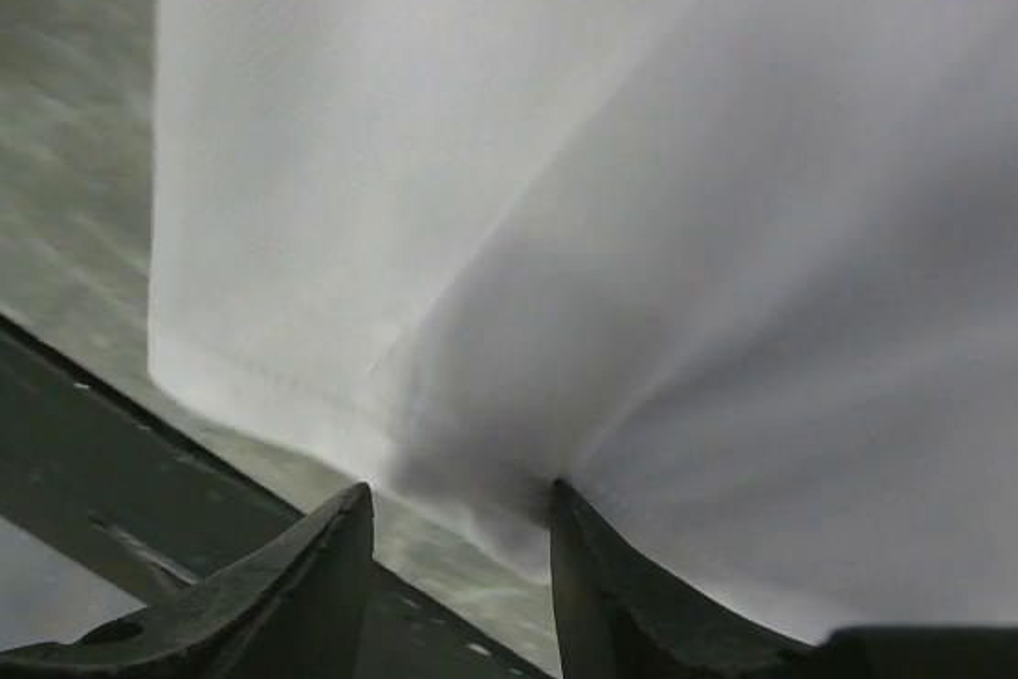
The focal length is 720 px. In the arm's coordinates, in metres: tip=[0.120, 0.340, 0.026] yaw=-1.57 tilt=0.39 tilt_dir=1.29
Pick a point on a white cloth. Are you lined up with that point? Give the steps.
White cloth: at (692, 244)
Going straight down, the gripper lands at: (480, 460)
Error right in the image ≈ 0.034 m
Error up in the image ≈ 0.060 m
Image right, in the arm's axes = (cos(yaw), sin(yaw)) = (cos(-1.57), sin(-1.57)) = (0.001, -1.000)
Image up, in the arm's axes = (-sin(yaw), cos(yaw)) = (1.000, 0.001)
Move = error right · image right + error up · image up = 0.034 · (0.001, -1.000) + 0.060 · (1.000, 0.001) = (0.060, -0.034) m
New position = tip + move = (0.120, 0.340) + (0.060, -0.034) = (0.180, 0.306) m
Length of the move = √(0.060² + (-0.034)²) = 0.069 m
Lined up (within 0.02 m)? 0.069 ≥ 0.02, so no
